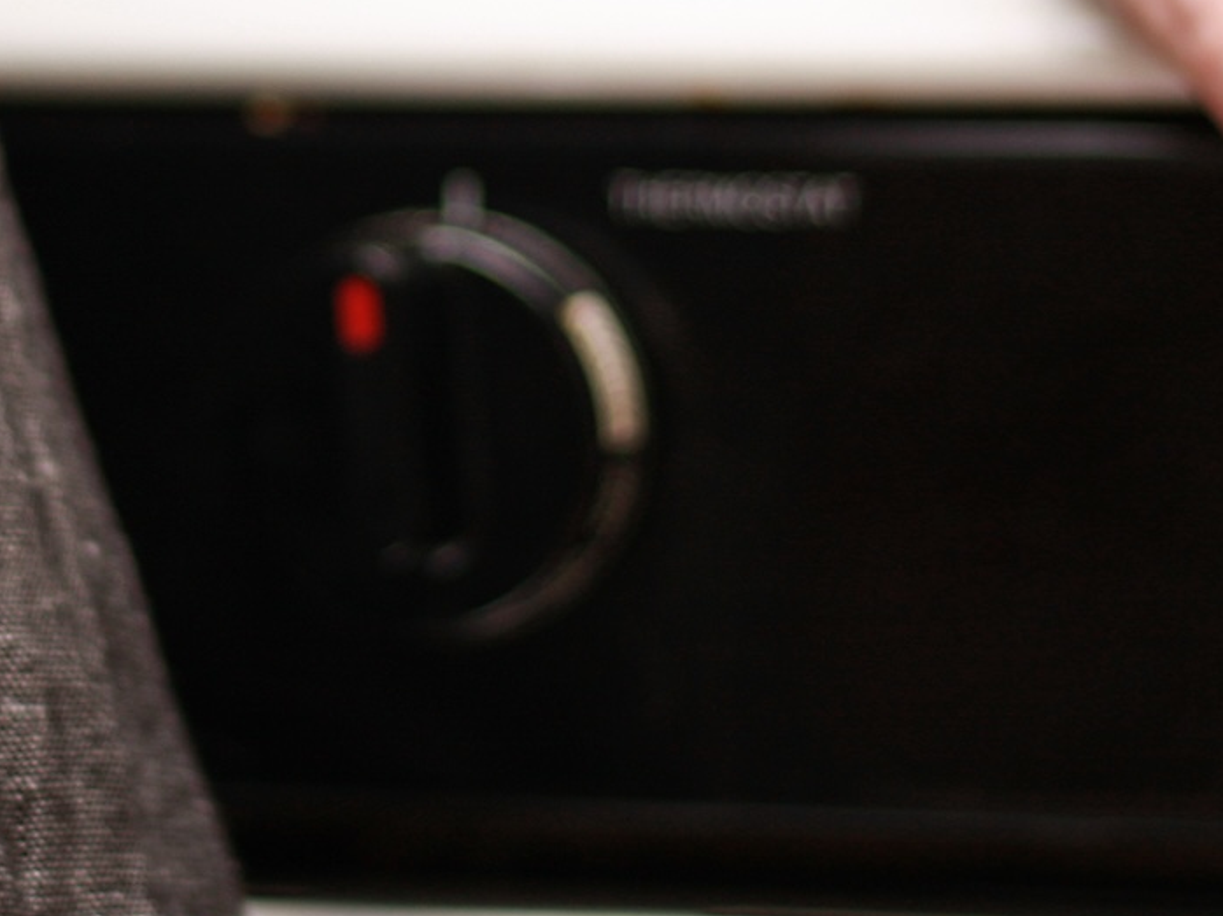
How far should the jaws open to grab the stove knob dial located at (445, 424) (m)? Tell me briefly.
The physical width of the stove knob dial located at (445, 424) comes out to 0.052 m.
